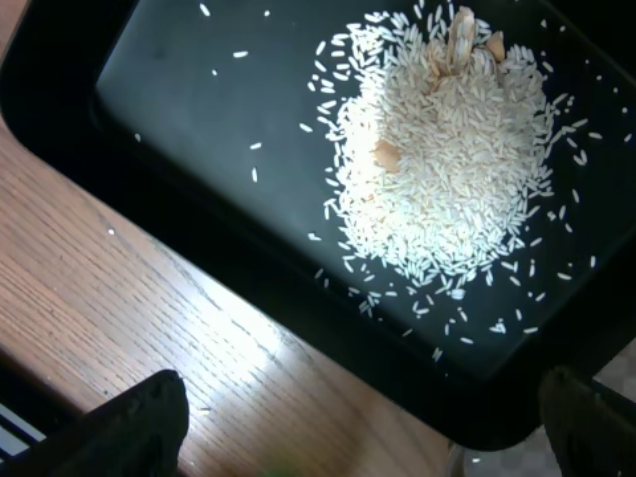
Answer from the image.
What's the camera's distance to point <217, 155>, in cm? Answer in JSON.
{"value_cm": 21}
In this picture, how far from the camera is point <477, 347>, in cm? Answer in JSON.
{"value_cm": 22}
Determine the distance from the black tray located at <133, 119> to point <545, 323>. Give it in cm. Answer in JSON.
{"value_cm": 23}
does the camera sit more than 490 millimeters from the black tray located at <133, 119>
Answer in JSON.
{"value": false}
